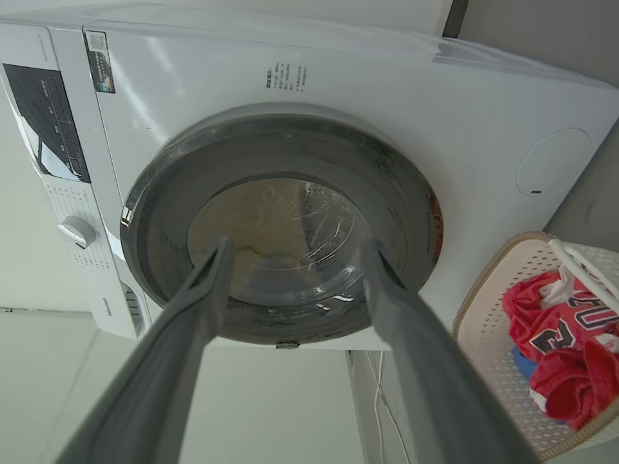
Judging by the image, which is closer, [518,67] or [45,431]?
[518,67]

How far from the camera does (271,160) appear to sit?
38.5cm

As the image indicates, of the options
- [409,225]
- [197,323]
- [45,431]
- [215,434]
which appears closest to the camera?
[197,323]

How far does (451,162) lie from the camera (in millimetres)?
462

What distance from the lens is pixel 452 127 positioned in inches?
16.93

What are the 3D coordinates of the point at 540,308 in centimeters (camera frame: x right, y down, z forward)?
(37.1, 12.3, 52.5)

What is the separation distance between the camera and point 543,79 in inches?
15.94

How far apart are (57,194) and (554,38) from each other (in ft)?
2.962

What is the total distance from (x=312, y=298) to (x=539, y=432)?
415 mm

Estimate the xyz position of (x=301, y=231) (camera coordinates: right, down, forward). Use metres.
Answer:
(-0.016, -0.001, 0.561)

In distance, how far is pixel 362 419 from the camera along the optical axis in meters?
1.321

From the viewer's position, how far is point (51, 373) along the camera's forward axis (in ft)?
3.384

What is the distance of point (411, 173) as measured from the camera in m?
0.402

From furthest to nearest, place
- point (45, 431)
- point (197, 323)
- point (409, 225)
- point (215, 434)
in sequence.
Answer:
1. point (215, 434)
2. point (45, 431)
3. point (409, 225)
4. point (197, 323)

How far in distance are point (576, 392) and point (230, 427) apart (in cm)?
113.6

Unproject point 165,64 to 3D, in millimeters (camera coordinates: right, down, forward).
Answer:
(-166, -192, 350)

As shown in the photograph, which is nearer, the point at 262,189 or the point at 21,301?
the point at 262,189

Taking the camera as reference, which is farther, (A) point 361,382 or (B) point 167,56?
(A) point 361,382

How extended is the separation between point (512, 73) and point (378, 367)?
4.040 ft

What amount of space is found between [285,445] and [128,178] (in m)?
1.164

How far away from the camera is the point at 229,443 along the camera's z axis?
1.144 metres

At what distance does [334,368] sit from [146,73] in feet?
4.627

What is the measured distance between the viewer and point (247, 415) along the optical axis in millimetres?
1227
